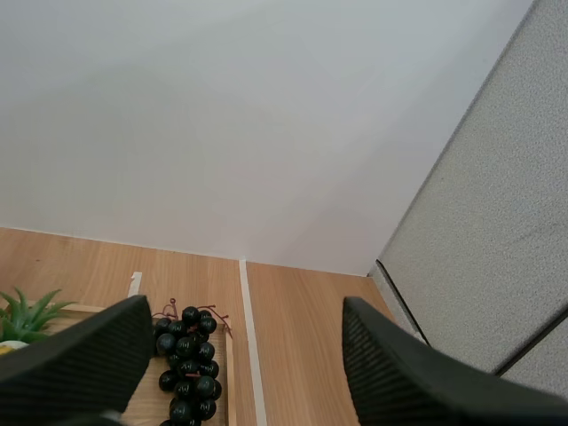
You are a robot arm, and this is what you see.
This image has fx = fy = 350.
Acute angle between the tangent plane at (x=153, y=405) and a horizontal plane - 0°
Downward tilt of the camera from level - 29°
